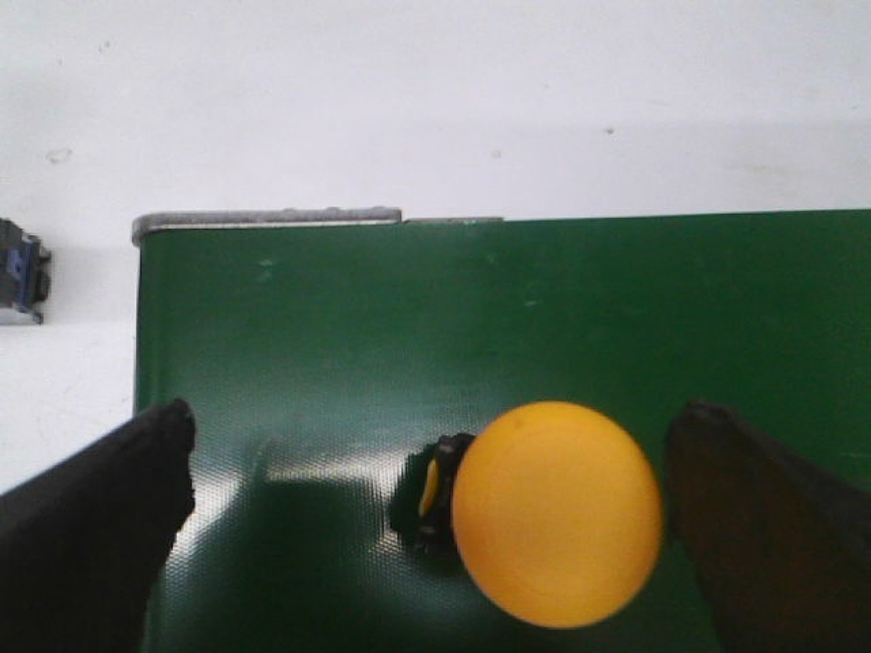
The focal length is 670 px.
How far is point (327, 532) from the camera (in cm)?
18.0
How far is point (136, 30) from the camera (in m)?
0.29
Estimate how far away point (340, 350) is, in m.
0.19
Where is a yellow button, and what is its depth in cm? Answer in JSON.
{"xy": [558, 504], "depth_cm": 12.3}
